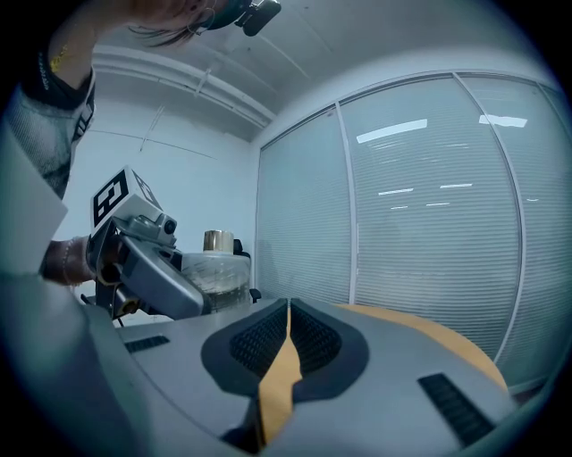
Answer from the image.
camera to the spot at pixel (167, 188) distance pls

1.11 m

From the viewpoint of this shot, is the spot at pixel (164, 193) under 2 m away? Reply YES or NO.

YES

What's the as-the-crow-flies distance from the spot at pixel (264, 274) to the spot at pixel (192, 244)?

0.85 m

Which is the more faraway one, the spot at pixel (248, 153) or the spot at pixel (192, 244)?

The spot at pixel (248, 153)

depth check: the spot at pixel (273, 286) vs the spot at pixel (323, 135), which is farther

The spot at pixel (273, 286)

